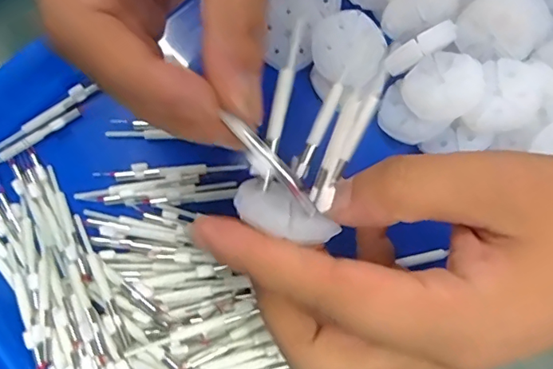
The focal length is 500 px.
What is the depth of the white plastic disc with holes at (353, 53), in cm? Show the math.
Opposite edges: (348, 10), (348, 87)
True span ≈ 4.0 cm
Span in the image = 87 - 10 = 77 px
Distance = focal length * true span / span in the image = 500 * 4.0 / 77 = 26.0 cm
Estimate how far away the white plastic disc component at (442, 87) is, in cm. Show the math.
Opposite edges: (400, 87), (485, 87)
True span ≈ 4.2 cm
Span in the image = 485 - 400 = 85 px
Distance = focal length * true span / span in the image = 500 * 4.2 / 85 = 24.7 cm
